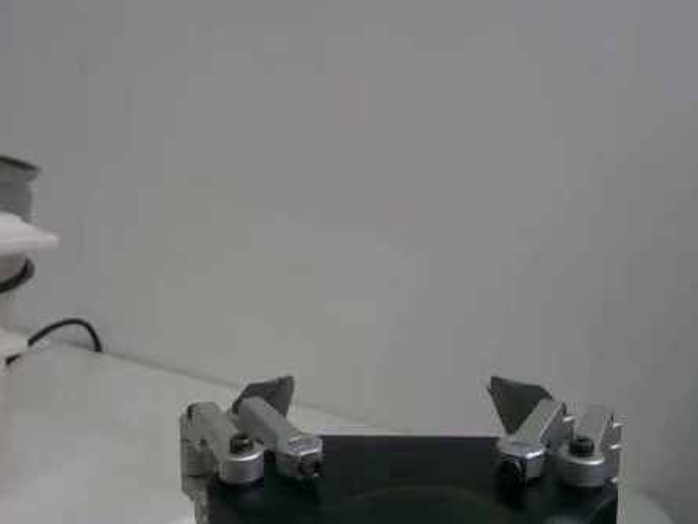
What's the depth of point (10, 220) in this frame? 286 mm
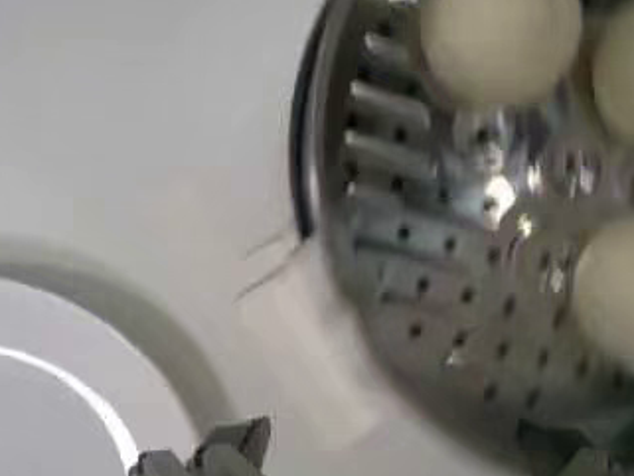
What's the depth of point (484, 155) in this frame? 328 mm
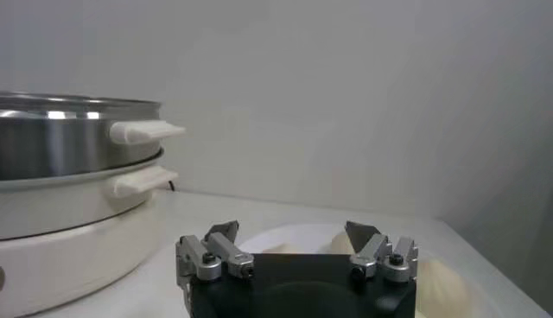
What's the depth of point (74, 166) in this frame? 273 mm
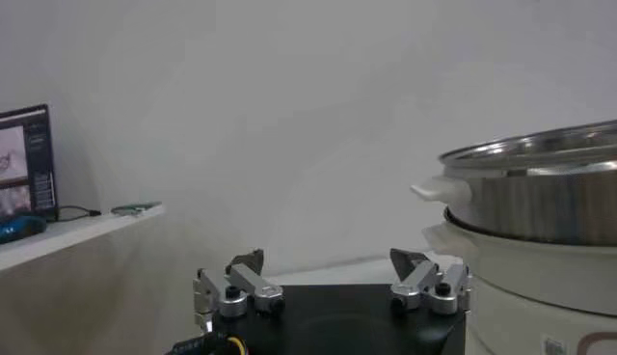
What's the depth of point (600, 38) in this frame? 598 mm
